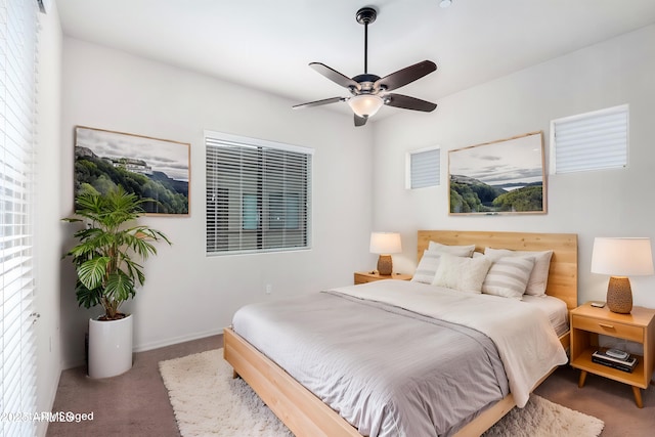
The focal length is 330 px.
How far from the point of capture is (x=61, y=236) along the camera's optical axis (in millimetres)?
2707

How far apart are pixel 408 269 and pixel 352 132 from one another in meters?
2.12

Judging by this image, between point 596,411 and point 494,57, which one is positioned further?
point 494,57

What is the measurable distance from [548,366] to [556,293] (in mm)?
1064

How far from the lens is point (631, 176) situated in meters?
2.72

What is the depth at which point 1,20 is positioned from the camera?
3.85 ft

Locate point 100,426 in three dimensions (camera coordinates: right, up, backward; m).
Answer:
(-1.39, -1.28, -2.04)

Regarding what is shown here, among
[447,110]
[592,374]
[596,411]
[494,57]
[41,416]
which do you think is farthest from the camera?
[447,110]

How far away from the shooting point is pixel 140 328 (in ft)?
10.4

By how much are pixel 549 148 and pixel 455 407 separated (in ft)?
8.99

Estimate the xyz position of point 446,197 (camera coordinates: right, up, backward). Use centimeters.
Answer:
(146, 26, -407)

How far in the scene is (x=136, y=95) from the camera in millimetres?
3170

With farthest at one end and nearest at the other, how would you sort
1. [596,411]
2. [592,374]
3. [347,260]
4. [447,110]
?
[347,260], [447,110], [592,374], [596,411]

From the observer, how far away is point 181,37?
285 centimetres

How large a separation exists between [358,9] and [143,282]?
297 centimetres

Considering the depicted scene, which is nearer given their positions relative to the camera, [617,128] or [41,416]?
[41,416]

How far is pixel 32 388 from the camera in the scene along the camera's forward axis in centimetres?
159

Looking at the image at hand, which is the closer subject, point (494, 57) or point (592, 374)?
point (592, 374)

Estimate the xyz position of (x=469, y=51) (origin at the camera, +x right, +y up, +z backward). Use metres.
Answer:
(1.29, 1.52, -3.03)

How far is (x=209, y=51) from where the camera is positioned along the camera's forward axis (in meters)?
3.08

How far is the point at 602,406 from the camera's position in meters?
2.27

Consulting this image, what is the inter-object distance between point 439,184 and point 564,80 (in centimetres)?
160

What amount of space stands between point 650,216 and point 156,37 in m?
4.32
